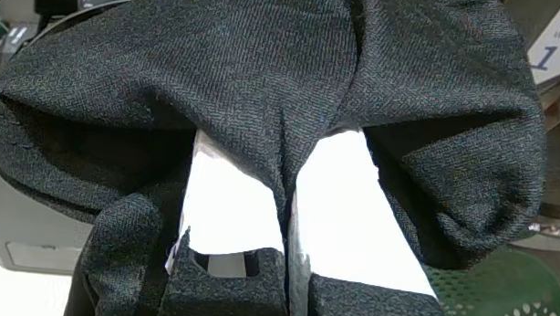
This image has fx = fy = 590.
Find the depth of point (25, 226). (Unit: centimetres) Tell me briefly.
The distance from the camera to point (25, 226) is 103.1 cm.
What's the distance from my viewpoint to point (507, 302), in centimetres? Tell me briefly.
Point (507, 302) is at a depth of 120.1 cm.
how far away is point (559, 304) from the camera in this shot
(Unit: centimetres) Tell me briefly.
The depth at point (559, 304) is 107.8 cm.
